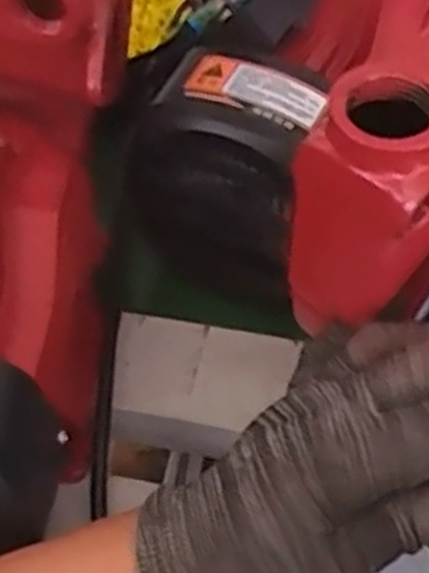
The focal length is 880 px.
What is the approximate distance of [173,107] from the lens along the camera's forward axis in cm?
43.4

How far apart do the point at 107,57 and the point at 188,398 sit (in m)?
0.175

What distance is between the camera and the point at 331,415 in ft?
1.032

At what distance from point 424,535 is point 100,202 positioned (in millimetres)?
256

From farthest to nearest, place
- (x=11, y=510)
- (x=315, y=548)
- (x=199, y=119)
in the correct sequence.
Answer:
(x=199, y=119) > (x=11, y=510) > (x=315, y=548)

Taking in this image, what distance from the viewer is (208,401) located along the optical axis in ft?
1.548

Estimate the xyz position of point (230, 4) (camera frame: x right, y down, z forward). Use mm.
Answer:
(7, -131, 442)

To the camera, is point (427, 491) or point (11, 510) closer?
point (427, 491)

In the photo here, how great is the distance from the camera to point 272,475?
303 mm

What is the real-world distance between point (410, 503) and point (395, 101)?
0.454ft

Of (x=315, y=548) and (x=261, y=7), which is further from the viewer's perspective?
(x=261, y=7)

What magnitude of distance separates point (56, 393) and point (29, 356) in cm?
3.1

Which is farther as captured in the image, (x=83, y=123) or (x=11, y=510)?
(x=83, y=123)

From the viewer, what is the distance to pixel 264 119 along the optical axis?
1.363 feet

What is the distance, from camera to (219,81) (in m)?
0.422

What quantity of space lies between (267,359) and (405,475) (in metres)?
0.191

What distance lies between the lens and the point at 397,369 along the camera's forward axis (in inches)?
12.67

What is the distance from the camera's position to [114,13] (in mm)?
387

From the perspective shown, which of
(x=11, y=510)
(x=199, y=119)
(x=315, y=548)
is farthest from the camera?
(x=199, y=119)

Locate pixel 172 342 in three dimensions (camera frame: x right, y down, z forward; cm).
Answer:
(-2.3, 3.0, 47.8)

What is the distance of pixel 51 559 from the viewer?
1.088ft

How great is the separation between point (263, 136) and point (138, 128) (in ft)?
0.226

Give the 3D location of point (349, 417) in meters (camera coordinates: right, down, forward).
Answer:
(0.048, 0.046, 0.310)
